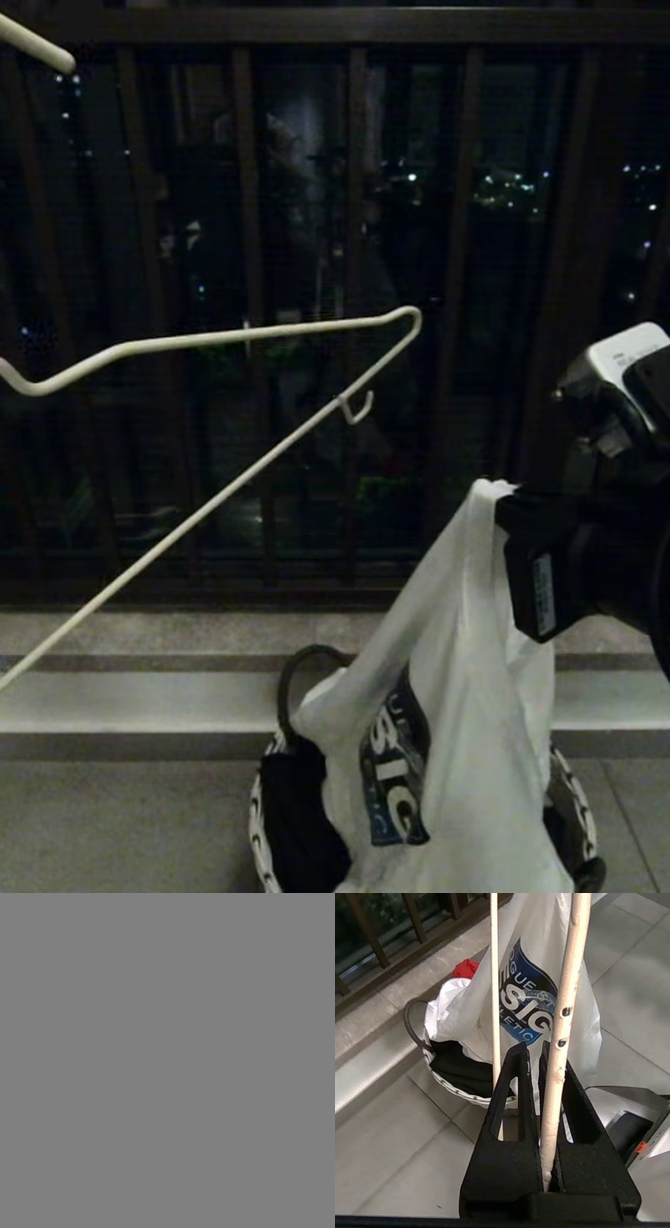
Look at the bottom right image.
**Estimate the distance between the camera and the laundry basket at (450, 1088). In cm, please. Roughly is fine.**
about 66 cm

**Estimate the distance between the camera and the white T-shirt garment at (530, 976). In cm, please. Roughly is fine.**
about 42 cm

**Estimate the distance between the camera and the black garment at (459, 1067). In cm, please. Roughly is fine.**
about 68 cm

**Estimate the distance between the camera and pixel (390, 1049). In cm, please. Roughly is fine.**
about 93 cm

